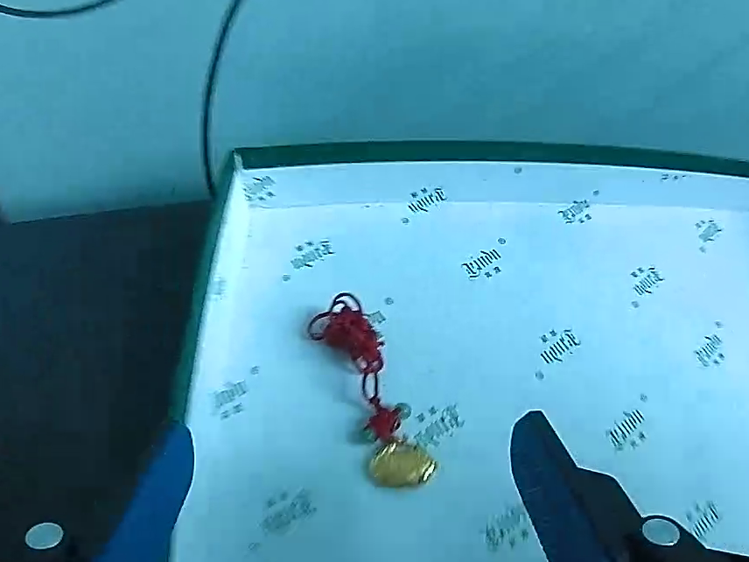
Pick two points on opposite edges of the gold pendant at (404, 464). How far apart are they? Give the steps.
Actual size ≈ 2.3 cm
Edges: (369, 459), (435, 469)
Size in the image = sqrt((435 - 369)^2 + (469 - 459)^2) = 67 px
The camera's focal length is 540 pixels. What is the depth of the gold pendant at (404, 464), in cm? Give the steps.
Distance = focal length * actual size / size in the image = 540 * 2.3 / 67 = 18.5 cm
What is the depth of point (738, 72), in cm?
23.2
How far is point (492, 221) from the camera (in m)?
0.238
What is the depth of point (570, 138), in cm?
27.3
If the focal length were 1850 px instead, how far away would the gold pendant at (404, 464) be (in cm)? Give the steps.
Distance = focal length * actual size / size in the image = 1850 * 2.3 / 67 = 63.5 cm
